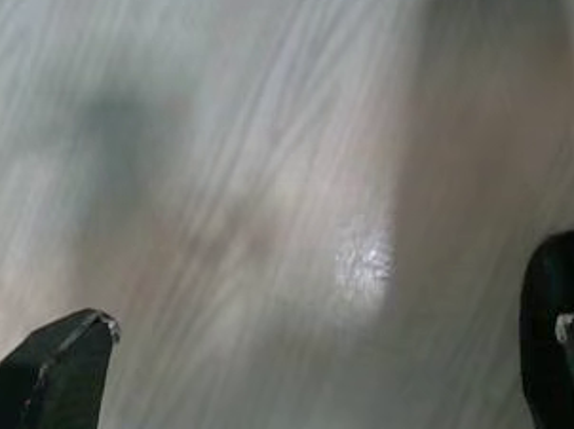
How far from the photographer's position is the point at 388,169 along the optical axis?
0.457 m

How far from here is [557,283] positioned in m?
0.415

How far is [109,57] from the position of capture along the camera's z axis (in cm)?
46.3

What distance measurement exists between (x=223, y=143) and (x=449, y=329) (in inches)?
6.75

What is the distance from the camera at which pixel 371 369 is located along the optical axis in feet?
1.472

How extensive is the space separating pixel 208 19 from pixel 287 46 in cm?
5.1

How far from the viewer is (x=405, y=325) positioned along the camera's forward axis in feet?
1.478

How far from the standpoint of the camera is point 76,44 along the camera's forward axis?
46.4cm

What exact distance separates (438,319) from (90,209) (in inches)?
8.44

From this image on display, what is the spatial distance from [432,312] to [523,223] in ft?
0.246

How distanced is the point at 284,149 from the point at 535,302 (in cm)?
16.6

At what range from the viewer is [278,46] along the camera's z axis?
462mm

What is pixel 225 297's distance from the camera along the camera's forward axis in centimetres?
45.3

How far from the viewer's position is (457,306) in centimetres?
45.1

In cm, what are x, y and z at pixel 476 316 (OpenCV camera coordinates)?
(11.0, 5.9, 45.1)

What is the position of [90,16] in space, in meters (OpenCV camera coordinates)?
(-0.118, -0.120, 0.465)

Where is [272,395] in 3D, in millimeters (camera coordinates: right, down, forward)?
(-8, 105, 448)

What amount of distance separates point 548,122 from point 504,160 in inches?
1.35
